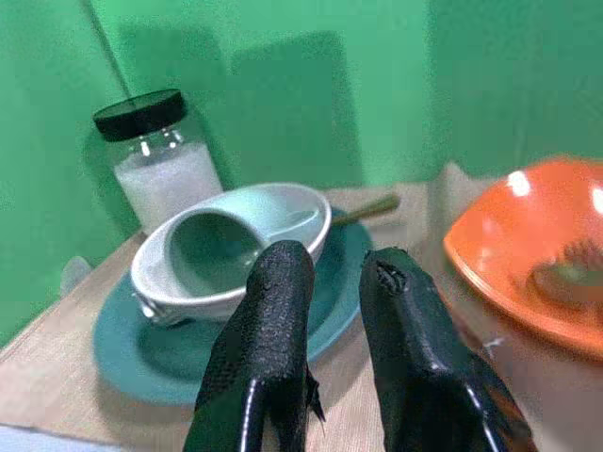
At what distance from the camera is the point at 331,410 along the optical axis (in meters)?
0.224

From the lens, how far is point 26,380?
0.303 metres

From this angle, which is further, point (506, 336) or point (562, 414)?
point (506, 336)

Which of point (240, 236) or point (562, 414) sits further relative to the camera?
point (240, 236)

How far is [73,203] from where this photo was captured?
39.7 cm

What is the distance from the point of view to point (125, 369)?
10.21 inches

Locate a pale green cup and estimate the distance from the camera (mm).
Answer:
[203, 246], 286 mm

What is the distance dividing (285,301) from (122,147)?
37.3 centimetres

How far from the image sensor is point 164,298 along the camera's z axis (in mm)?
248

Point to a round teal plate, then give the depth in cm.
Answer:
(122,348), 28.0 cm

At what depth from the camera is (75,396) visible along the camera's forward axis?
278 millimetres

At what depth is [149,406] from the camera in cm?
25.9

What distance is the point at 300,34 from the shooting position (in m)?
0.380

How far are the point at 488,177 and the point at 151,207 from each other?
0.363 meters

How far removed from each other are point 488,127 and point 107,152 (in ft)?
1.331

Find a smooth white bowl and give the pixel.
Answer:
(283, 212)

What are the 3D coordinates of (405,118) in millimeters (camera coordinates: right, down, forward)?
(105, -115, 398)

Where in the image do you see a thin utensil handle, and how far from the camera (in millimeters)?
(363, 208), 331 millimeters

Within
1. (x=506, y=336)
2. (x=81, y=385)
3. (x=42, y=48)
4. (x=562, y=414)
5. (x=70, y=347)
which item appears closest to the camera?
(x=562, y=414)

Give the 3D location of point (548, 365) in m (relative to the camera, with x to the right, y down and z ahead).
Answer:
(0.139, 0.078, 0.217)

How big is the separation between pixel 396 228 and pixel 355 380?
17.3 cm
